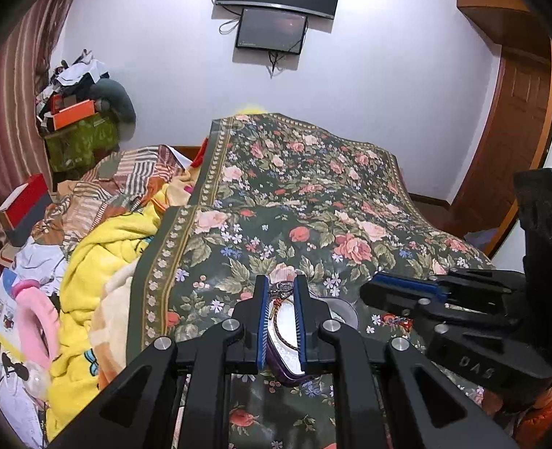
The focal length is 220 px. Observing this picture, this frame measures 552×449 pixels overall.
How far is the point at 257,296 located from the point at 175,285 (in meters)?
0.17

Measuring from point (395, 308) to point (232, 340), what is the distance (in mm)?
99

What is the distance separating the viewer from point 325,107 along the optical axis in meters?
1.35

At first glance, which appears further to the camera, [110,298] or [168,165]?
[168,165]

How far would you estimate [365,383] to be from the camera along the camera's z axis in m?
0.05

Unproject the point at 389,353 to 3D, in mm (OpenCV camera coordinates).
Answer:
(39, 45, 61)

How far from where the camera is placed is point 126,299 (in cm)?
21.8

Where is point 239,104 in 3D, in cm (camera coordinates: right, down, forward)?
(-24.5, -78.4, 130.3)

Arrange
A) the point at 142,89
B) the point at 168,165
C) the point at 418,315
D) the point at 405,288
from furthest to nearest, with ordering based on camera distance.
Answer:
the point at 142,89 > the point at 168,165 > the point at 405,288 > the point at 418,315

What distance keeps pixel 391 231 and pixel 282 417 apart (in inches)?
13.21

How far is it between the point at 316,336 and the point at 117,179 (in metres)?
0.95

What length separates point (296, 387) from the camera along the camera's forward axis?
0.538ft

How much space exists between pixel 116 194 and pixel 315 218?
71.0 centimetres

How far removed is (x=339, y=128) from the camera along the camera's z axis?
145.3 centimetres

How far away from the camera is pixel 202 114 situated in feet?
4.32

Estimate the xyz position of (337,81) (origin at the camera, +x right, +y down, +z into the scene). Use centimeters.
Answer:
(40.1, -95.2, 123.2)

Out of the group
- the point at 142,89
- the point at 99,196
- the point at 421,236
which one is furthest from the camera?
the point at 142,89

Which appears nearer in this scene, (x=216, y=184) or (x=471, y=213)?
(x=216, y=184)

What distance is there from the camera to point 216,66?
1.12m

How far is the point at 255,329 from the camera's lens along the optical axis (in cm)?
7.6

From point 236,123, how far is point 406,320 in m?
0.66

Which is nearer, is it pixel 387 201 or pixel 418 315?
pixel 418 315

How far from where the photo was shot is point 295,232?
1.011 feet
